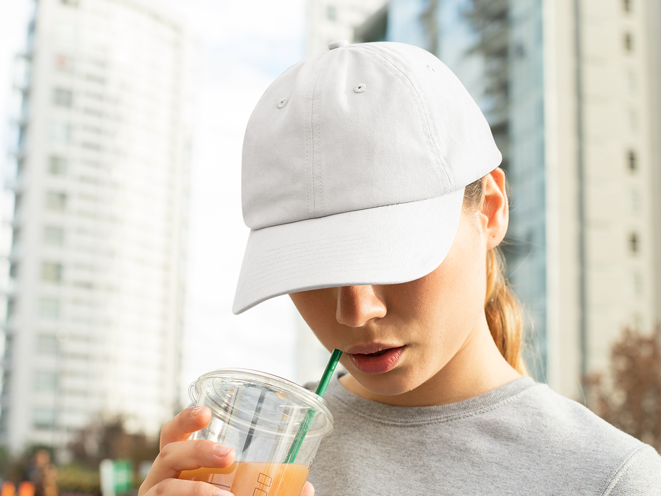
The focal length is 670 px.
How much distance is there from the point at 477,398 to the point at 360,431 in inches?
8.5

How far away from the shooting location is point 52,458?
39.9m

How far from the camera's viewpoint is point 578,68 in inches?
949

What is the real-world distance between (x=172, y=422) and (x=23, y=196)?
59.4 m

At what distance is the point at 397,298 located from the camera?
37.1 inches

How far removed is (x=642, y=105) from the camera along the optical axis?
24503 millimetres

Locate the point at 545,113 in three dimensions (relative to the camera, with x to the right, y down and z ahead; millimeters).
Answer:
(7291, -4548, 22990)

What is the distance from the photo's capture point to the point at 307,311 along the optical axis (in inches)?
39.8

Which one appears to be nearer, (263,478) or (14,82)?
(263,478)

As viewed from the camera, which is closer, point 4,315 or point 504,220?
point 504,220

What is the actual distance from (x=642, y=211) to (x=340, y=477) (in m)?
25.2

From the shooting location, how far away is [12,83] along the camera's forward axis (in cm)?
5717

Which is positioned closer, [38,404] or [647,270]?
[647,270]

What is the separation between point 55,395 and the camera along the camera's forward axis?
2061 inches

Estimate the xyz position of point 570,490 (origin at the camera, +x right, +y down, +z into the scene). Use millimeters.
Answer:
(353, 356, 1000)

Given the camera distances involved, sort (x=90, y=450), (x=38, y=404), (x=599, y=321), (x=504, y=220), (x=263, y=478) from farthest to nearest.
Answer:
(x=38, y=404)
(x=90, y=450)
(x=599, y=321)
(x=504, y=220)
(x=263, y=478)

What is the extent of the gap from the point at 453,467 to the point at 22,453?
146 feet

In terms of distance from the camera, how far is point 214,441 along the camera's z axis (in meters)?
0.89

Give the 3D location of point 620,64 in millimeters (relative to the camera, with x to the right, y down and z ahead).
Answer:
(10496, -6647, 24630)

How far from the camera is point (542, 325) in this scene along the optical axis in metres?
21.7

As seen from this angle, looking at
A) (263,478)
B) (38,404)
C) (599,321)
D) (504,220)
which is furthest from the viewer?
(38,404)

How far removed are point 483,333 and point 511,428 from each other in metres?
0.18

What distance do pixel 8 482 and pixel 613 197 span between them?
90.2 ft
